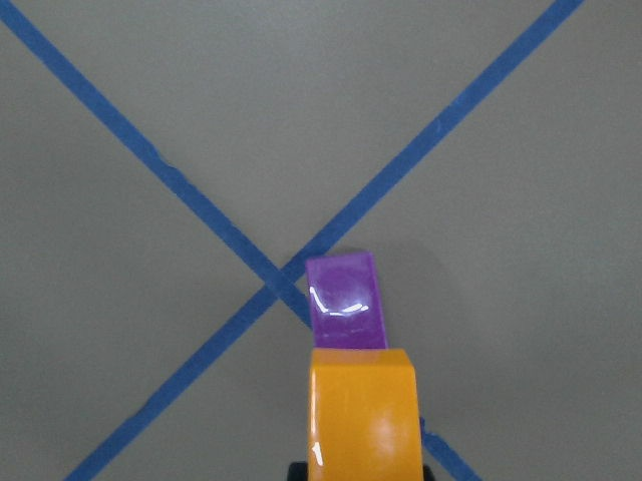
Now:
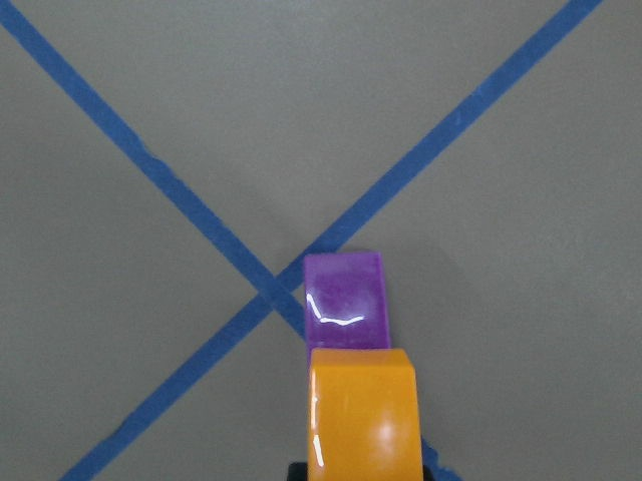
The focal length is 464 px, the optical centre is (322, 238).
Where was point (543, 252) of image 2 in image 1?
[514, 243]
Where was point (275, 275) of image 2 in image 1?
[279, 268]
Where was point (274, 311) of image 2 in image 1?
[279, 299]
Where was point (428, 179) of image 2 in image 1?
[413, 181]
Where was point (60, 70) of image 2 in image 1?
[82, 88]
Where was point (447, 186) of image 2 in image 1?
[430, 187]
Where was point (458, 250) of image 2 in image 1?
[440, 242]
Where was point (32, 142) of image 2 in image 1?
[58, 153]
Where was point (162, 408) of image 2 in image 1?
[181, 387]
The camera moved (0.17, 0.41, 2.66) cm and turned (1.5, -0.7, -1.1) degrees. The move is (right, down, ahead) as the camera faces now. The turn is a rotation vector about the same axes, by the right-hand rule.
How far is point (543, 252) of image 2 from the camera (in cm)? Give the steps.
Match in image 1: (514, 243)
Lens distortion: small
With the camera's turn undone = (514, 243) rotated by (-1.5, 0.7, 1.1) degrees = (521, 259)
Shift in x = 521 − 543 = -22 px
Pixels from centre = 521 − 322 = 199 px
Depth = (focal length × move right − pixels from centre × move ahead) ÷ shift = (464 × 0.17 − 199 × 2.66) ÷ (-22) = (78.88 − 529.34) ÷ (-22) = -450.46 ÷ (-22) = 20.5 cm
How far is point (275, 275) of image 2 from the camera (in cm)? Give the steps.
Match in image 1: (279, 268)
Lens distortion: small
With the camera's turn undone = (279, 268) rotated by (-1.5, 0.7, 1.1) degrees = (284, 279)
Shift in x = 284 − 275 = 9 px, too small to triangulate
Depth ≈ 20.4 cm
